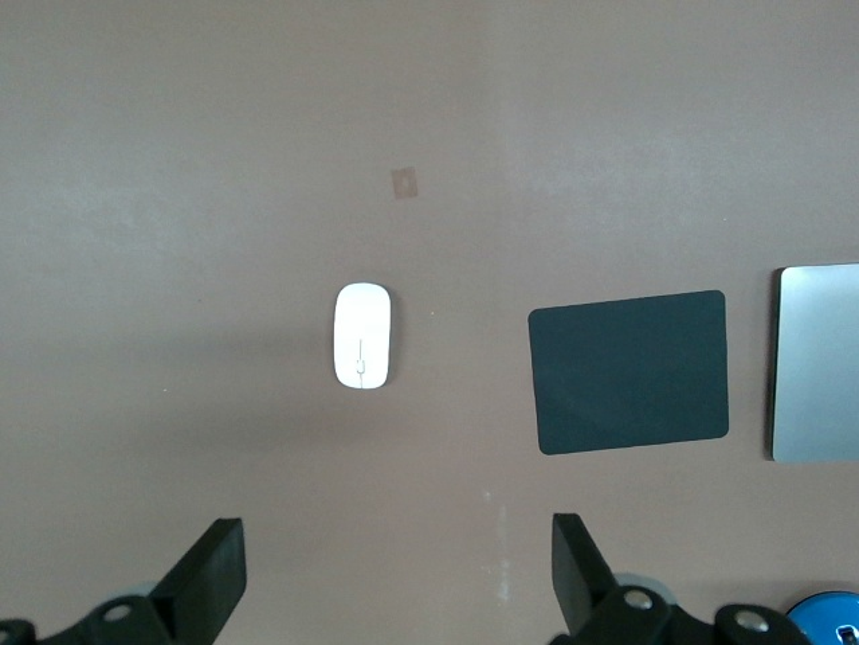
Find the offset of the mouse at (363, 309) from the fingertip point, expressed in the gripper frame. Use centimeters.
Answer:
It needs 6.4 cm to the left, 4.8 cm up and 38.3 cm forward.
